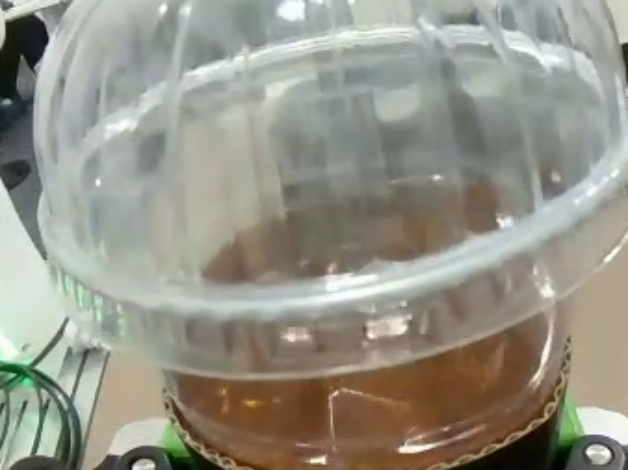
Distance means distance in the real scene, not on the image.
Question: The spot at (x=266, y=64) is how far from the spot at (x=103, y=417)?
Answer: Around 38.4 centimeters, point to point.

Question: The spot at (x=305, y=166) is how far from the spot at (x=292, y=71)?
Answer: Around 1.2 centimeters, point to point.

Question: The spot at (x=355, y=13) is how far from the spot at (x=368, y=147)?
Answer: Around 1.7 centimeters, point to point.

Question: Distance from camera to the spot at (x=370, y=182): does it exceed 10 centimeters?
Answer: No

